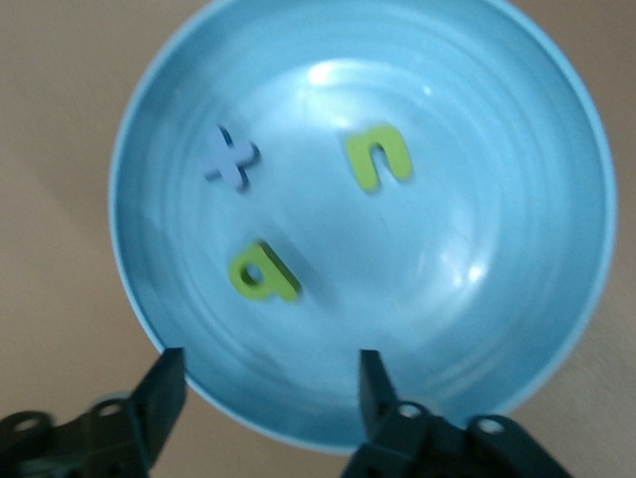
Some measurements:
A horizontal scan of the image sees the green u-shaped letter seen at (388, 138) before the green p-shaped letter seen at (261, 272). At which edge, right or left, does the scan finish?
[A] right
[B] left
[B] left

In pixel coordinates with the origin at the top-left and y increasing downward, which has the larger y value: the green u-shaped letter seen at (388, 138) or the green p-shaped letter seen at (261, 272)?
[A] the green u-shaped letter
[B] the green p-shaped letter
[B] the green p-shaped letter

